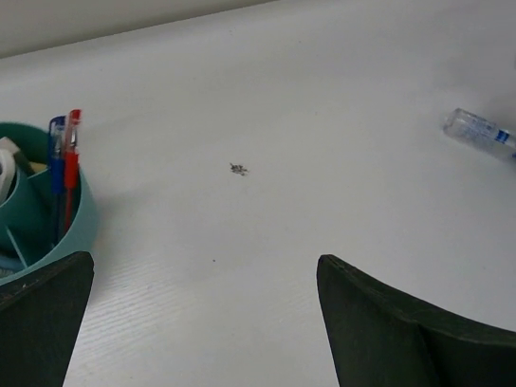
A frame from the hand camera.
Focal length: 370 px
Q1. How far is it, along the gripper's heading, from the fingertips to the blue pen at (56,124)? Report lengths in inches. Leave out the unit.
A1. 6.6

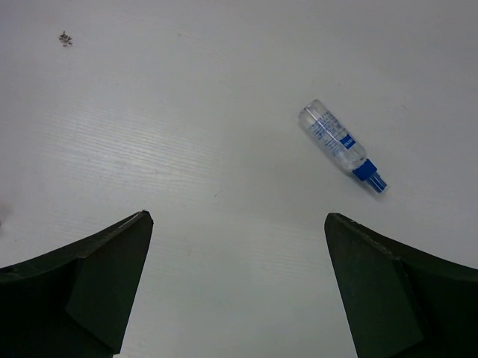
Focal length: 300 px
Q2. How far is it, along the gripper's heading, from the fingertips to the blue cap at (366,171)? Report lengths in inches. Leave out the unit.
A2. 5.3

